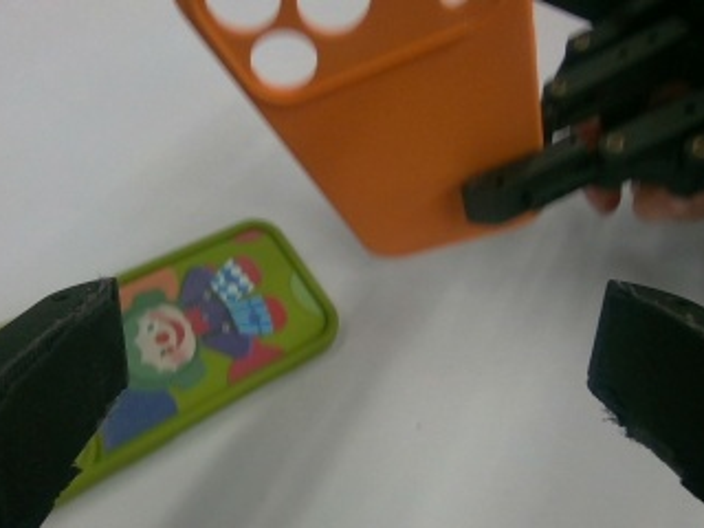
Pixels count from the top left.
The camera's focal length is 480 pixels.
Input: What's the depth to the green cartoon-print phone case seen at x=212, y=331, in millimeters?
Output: Approximately 203 millimeters
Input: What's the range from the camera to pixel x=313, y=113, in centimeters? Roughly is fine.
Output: Approximately 13 centimeters
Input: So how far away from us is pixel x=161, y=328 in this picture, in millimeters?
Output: Approximately 198 millimeters
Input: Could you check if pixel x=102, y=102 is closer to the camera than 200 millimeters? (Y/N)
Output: N
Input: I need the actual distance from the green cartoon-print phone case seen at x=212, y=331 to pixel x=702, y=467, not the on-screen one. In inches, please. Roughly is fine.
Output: Approximately 7 inches
